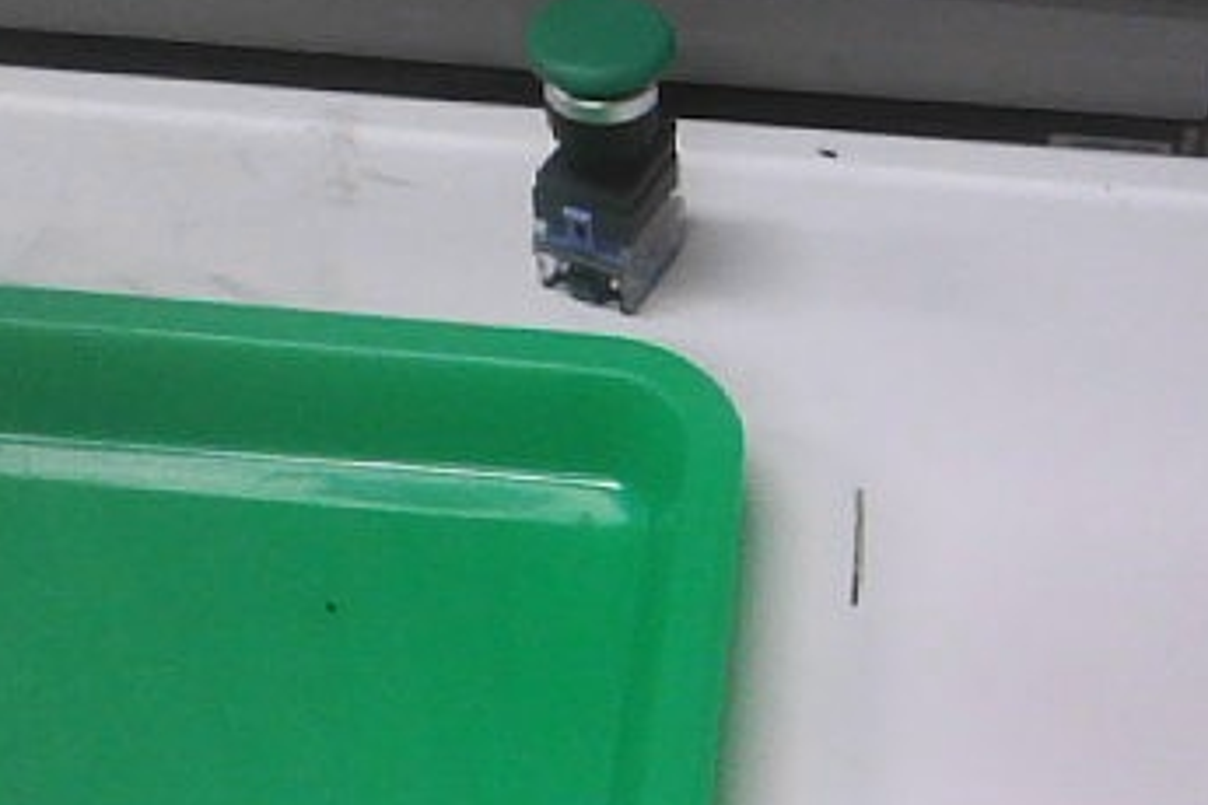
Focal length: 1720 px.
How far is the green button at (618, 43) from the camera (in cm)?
41.8
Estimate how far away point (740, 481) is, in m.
0.403
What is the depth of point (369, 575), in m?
0.411
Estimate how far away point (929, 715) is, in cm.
39.9
